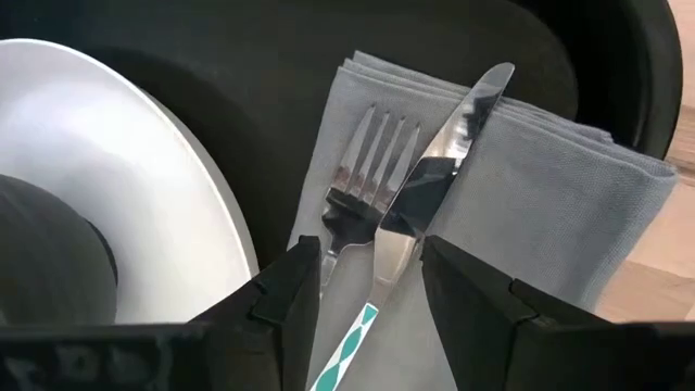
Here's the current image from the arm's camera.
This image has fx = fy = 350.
camera range to pixel (509, 144) ... 4.8 inches
larger camera distance pixel (598, 180) or pixel (432, 27) ... pixel (432, 27)
distance camera to pixel (230, 223) ... 6.4 inches
the grey napkin located at (521, 206) observed depth ... 4.9 inches
larger camera distance pixel (583, 122) or pixel (337, 16) ... pixel (337, 16)
depth at pixel (501, 237) ... 5.1 inches
